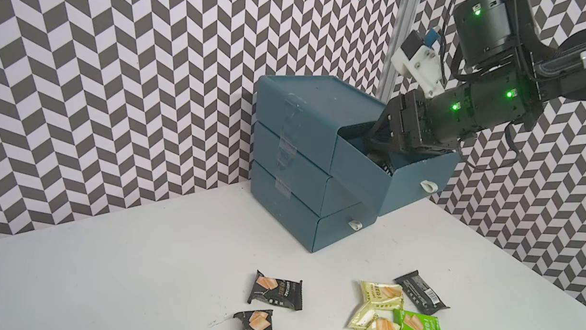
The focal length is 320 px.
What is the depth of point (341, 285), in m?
0.543
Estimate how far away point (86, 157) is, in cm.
49.6
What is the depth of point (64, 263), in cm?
46.3
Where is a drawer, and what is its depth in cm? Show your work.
Location: (300, 176)
Opposite edges: (253, 142), (340, 209)
Size in pixels = √((340 - 253)² + (209 - 142)²) = 110 px
Actual size ≈ 20.0 cm
Depth = focal length · actual size / size in pixels = 320 · 20.0 / 110 = 58.2 cm
